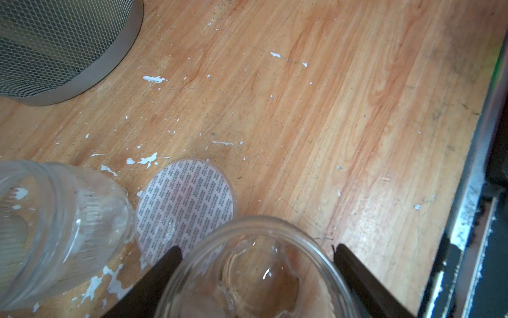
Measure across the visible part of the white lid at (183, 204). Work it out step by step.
Physical span ≈ 8.6 cm
Opposite edges: (137, 240), (222, 174)
Span in pixels = √((222 - 137)² + (240 - 174)²) = 108 px
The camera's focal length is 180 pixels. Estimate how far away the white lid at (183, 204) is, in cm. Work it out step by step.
Distance = focal length × physical span / span in pixels = 180 × 8.6 / 108 = 14.3 cm
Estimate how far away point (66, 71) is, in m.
0.19
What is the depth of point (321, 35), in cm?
18.9
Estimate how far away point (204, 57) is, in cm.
20.3
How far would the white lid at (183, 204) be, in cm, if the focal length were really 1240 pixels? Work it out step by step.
Distance = focal length × physical span / span in pixels = 1240 × 8.6 / 108 = 98.7 cm
